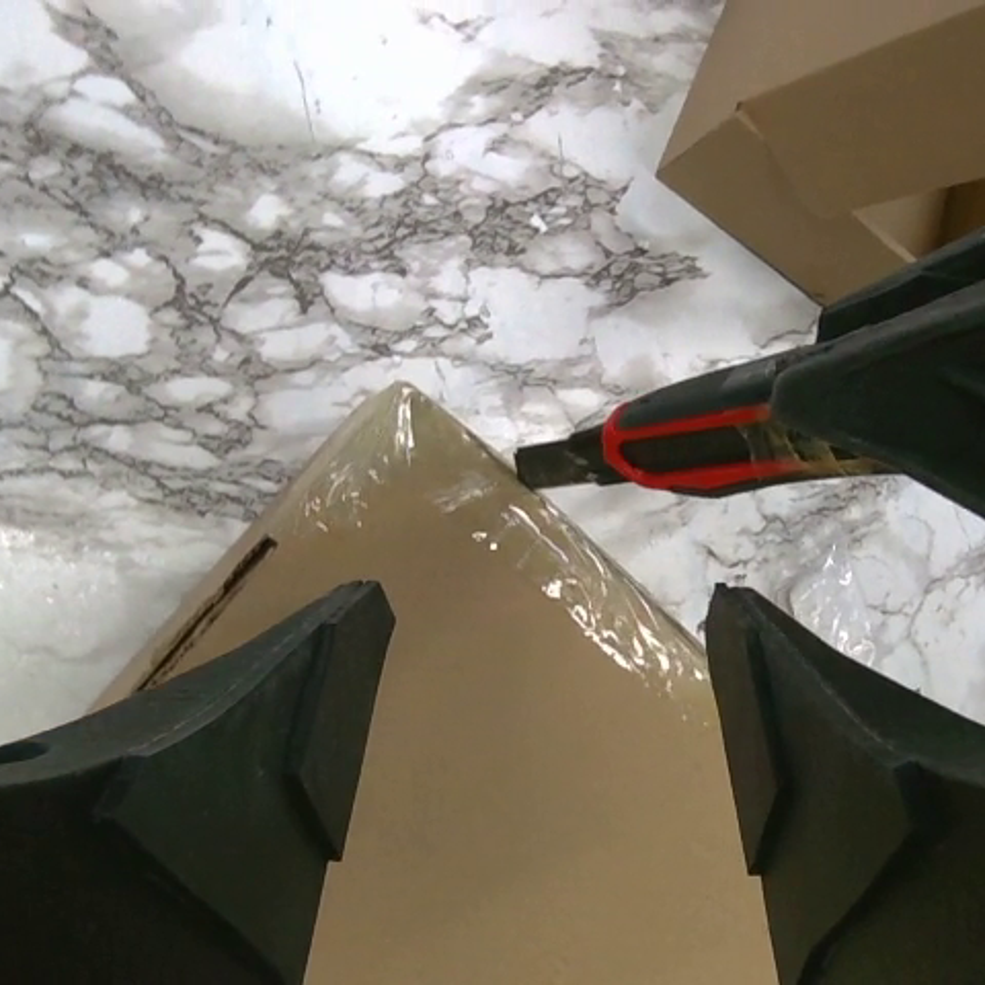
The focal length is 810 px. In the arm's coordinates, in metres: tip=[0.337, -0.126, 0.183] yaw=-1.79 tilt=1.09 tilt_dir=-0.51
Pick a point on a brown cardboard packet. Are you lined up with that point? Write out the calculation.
Brown cardboard packet: pixel (544, 830)
Spot straight below the gripper: (338, 611)
Error right in the image ≈ 0.054 m
Error up in the image ≈ -0.070 m
Image right, in the arm's axes = (cos(yaw), sin(yaw)) = (cos(-1.79), sin(-1.79)) = (-0.217, -0.976)
Image up, in the arm's axes = (-sin(yaw), cos(yaw)) = (0.976, -0.217)
Move = error right × image right + error up × image up = 0.054 × (-0.217, -0.976) + (-0.070) × (0.976, -0.217) = (-0.080, -0.038) m
New position = tip + move = (0.337, -0.126) + (-0.080, -0.038) = (0.257, -0.164) m
Length of the move = √((-0.080)² + (-0.038)²) = 0.089 m
Lined up (within 0.02 m)? 0.089 ≥ 0.02, so no
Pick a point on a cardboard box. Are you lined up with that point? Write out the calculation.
Cardboard box: pixel (850, 134)
Spot straight below the gripper: (338, 611)
Error right in the image ≈ 0.167 m
Error up in the image ≈ 0.186 m
Image right, in the arm's axes = (cos(yaw), sin(yaw)) = (cos(-1.79), sin(-1.79)) = (-0.217, -0.976)
Image up, in the arm's axes = (-sin(yaw), cos(yaw)) = (0.976, -0.217)
Move = error right × image right + error up × image up = 0.167 × (-0.217, -0.976) + 0.186 × (0.976, -0.217) = (0.145, -0.203) m
New position = tip + move = (0.337, -0.126) + (0.145, -0.203) = (0.482, -0.329) m
Length of the move = √(0.145² + (-0.203)²) = 0.249 m
Lined up (within 0.02 m)? 0.249 ≥ 0.02, so no
